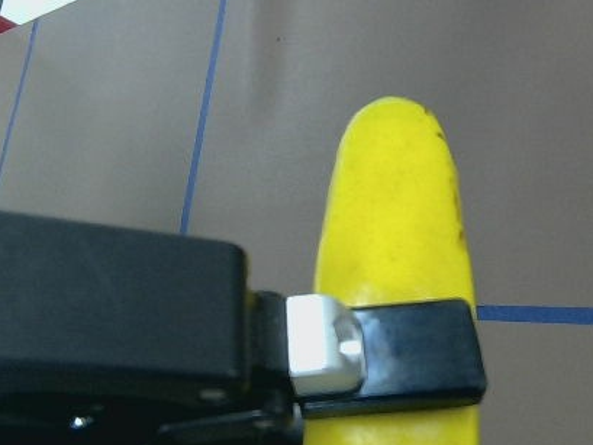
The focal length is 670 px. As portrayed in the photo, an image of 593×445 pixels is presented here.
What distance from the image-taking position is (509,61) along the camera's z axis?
0.465 meters

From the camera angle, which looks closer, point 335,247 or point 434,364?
point 434,364

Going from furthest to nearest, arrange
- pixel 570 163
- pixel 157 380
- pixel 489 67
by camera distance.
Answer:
pixel 489 67, pixel 570 163, pixel 157 380

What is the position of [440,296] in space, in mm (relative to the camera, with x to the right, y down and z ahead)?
(29, 15, 136)

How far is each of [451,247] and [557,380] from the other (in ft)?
0.937

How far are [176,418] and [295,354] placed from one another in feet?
0.089

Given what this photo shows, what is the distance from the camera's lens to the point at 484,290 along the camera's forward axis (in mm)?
431

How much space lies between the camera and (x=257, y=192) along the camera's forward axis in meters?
0.592

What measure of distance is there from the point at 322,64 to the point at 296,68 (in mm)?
30

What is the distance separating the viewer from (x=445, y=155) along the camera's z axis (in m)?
0.154

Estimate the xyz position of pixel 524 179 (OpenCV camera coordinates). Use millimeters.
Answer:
(149, -29, 434)

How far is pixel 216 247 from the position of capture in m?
0.125

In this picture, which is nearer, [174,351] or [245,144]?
[174,351]

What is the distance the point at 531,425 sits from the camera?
15.30 inches

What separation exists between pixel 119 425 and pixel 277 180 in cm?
45.4

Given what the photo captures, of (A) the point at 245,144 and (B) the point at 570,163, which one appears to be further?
(A) the point at 245,144

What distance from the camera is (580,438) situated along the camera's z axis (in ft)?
1.212

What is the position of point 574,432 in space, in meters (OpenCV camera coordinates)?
(0.158, 0.119, 0.372)

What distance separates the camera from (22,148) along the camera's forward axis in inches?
35.40

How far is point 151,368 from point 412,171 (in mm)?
73

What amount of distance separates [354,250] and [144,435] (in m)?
0.058

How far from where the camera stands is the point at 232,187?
614 mm

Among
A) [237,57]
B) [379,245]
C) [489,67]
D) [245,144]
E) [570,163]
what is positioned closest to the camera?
[379,245]
